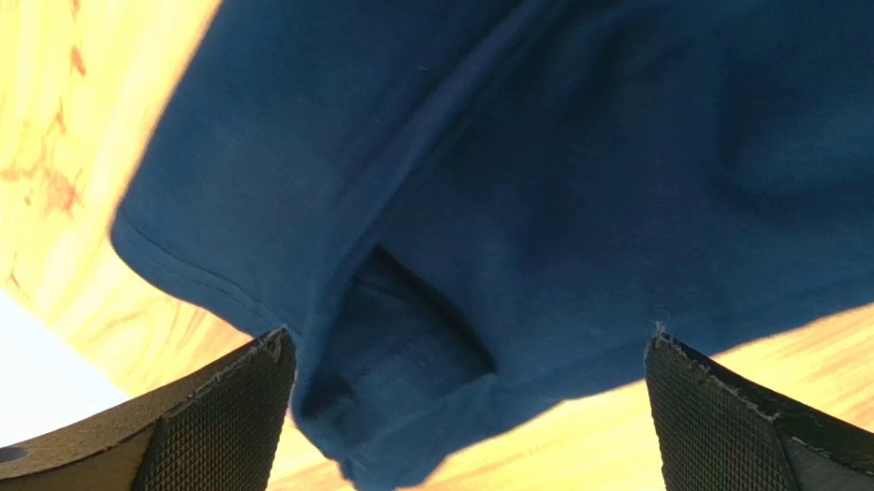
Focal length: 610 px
> Am I, at my fingertips, closer than 4 cm to the navy cloth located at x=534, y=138?
[A] No [B] Yes
A
